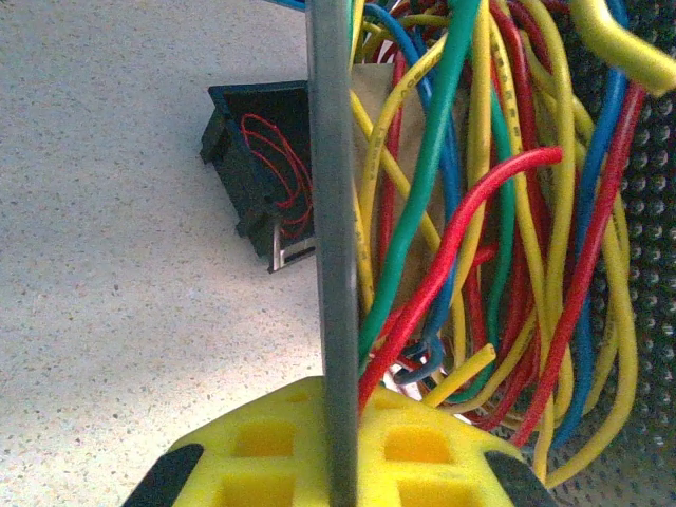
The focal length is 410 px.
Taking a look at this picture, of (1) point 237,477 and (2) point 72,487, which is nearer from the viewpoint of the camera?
(1) point 237,477

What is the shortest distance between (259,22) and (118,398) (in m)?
0.50

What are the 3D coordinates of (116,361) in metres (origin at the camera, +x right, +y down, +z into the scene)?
(-0.182, 0.089, 0.335)

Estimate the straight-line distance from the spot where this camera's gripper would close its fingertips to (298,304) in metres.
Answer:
0.35

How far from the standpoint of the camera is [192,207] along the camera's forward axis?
419mm

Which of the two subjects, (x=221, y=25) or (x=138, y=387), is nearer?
(x=138, y=387)

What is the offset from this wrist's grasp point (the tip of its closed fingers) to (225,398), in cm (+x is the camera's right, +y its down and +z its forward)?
(-10.3, 9.7, 27.6)

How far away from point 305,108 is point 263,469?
459 millimetres

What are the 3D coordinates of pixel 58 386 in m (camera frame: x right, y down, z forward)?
(-0.213, 0.101, 0.309)

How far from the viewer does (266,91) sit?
16.67 inches

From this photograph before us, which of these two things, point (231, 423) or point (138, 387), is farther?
point (138, 387)

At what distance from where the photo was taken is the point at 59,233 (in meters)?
0.35

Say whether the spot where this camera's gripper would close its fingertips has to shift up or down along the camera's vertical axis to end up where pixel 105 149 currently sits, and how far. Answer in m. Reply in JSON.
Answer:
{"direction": "up", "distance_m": 0.134}

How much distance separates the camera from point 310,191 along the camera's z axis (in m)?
0.50

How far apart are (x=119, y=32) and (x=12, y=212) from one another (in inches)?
9.47

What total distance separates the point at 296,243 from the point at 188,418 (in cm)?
18.6

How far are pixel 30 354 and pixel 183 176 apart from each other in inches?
8.19

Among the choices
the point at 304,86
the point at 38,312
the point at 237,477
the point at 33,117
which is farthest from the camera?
the point at 304,86

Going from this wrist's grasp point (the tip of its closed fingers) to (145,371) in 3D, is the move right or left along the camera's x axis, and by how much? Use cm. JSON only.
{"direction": "left", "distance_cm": 16.3}

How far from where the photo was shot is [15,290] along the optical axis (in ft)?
1.04

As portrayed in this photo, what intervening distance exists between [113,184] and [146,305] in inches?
4.77

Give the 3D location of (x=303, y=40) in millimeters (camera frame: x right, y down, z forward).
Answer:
(-51, -313, 602)

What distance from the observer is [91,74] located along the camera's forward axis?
41.2 cm

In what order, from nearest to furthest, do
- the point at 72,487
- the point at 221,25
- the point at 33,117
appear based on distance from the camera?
1. the point at 72,487
2. the point at 33,117
3. the point at 221,25

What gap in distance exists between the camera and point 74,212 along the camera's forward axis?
14.11 inches

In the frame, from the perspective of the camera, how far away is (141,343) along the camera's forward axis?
34.9cm

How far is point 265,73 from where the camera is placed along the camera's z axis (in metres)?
0.54
